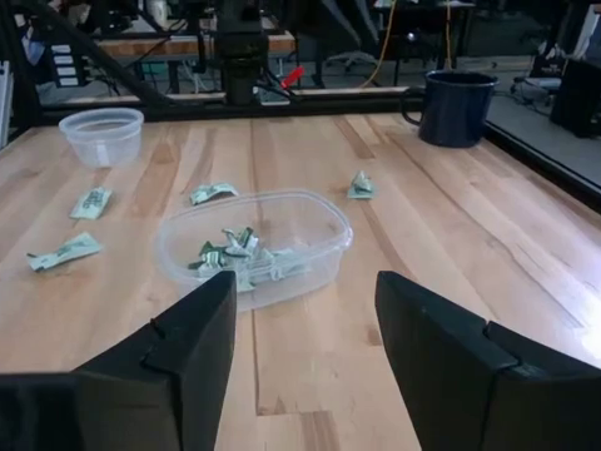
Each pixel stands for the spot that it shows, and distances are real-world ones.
How far is the point at (531, 253) to the point at (565, 114)?
=> I'd say 122.3 in.
I'd like the distance from the camera to the point at (418, 178).
=> The depth is 19.8 in.
At what distance from the camera does the point at (531, 253) appear?
=> 14.6 in or so.
Depth of the point at (562, 30) from the viewer?
=> 140.9 in or so.
Depth of the point at (565, 114) from the viewer?
=> 113.9 in.
